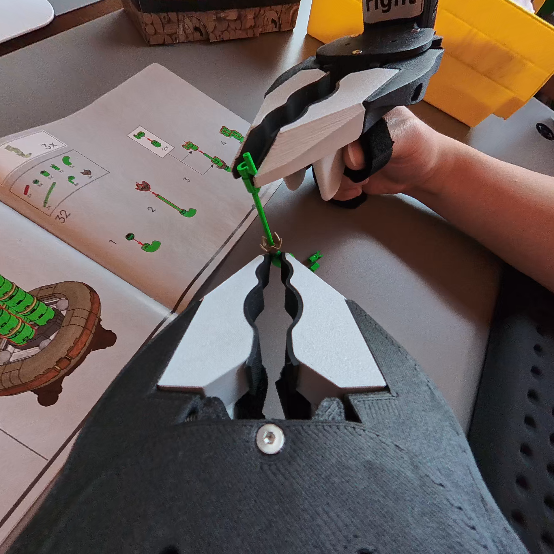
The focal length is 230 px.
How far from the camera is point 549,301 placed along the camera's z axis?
0.23m

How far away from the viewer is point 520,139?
1.139 ft

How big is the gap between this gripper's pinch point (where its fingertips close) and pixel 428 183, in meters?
0.17

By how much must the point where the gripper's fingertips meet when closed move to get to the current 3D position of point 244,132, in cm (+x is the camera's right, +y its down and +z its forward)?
(-3.2, -13.1, 8.1)

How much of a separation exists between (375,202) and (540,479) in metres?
0.25

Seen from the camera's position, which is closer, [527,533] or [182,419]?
[182,419]

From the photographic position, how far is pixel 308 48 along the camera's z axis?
0.30 metres

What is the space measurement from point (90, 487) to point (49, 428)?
137mm

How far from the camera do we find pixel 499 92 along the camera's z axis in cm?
28.0

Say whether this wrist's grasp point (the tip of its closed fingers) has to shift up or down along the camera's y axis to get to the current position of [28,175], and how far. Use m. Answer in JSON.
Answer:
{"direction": "up", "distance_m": 0.057}

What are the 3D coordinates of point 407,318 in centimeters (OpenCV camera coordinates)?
(11.8, 3.8, 20.9)

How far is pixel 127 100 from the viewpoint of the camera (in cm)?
21.5

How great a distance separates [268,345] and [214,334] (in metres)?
0.10

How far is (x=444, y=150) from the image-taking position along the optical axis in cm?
19.7

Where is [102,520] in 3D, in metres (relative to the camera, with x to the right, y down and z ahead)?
(-0.030, 0.042, 0.040)

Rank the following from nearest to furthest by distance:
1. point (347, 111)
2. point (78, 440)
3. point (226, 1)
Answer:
point (78, 440) < point (347, 111) < point (226, 1)

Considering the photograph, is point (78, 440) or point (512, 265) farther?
point (512, 265)

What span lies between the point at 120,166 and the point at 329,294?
0.20 m

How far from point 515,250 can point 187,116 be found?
0.34m

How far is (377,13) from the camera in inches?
6.22

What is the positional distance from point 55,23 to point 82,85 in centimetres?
8.5

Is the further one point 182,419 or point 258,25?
point 258,25

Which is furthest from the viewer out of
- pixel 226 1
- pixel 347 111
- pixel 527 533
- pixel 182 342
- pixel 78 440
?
pixel 226 1

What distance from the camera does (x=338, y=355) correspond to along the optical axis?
7.3 cm

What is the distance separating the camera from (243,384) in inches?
2.85

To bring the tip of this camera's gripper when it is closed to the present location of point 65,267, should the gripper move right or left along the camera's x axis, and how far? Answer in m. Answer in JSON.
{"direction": "left", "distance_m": 0.142}

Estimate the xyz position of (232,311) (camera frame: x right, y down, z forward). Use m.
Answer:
(-0.017, 0.013, 0.090)
